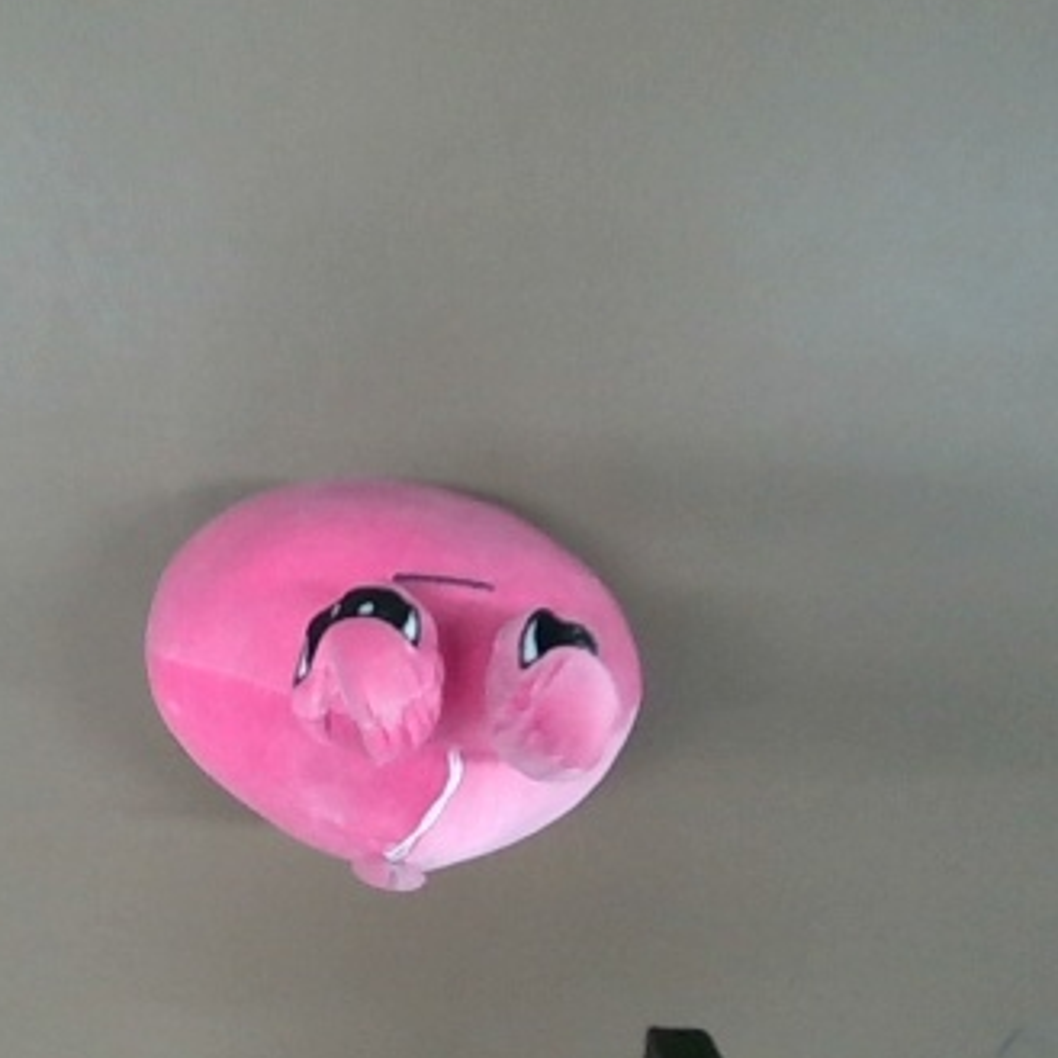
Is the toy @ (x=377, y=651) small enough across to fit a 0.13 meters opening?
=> no
